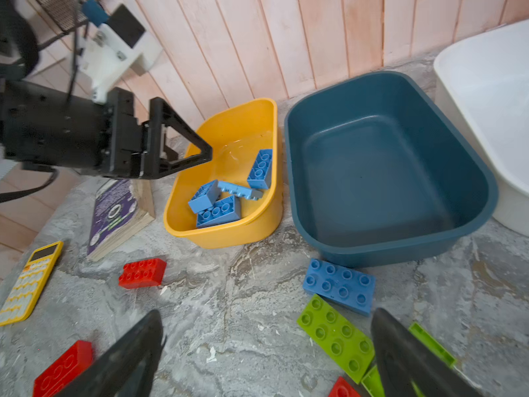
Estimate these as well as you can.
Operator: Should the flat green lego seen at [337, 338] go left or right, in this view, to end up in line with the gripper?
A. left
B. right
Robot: A.
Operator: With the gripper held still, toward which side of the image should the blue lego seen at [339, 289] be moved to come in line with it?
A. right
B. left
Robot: B.
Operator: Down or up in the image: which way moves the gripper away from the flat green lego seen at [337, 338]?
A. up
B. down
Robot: A.
